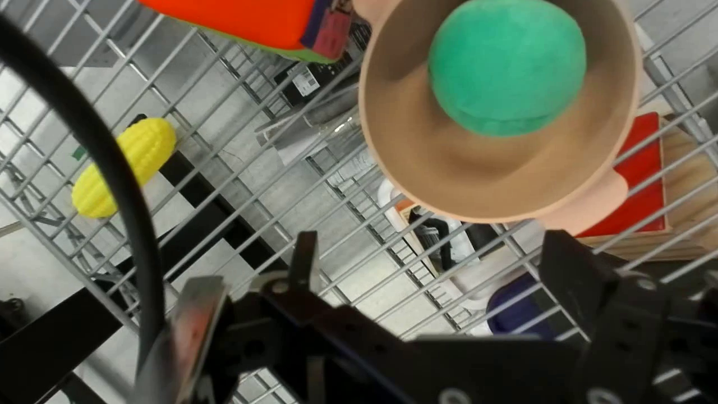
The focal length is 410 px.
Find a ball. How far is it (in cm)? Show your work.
Position in the image: (507, 68)
Edges: (428, 68), (586, 68)
Apparent span = 586 - 428 = 158 px
True span ≈ 6.6 cm
Distance = focal length * true span / apparent span = 410 * 6.6 / 158 = 17.1 cm
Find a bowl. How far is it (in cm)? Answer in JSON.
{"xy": [476, 188], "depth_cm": 22.8}
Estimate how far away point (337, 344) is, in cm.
8.7
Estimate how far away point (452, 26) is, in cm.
17.9
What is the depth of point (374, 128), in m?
0.206
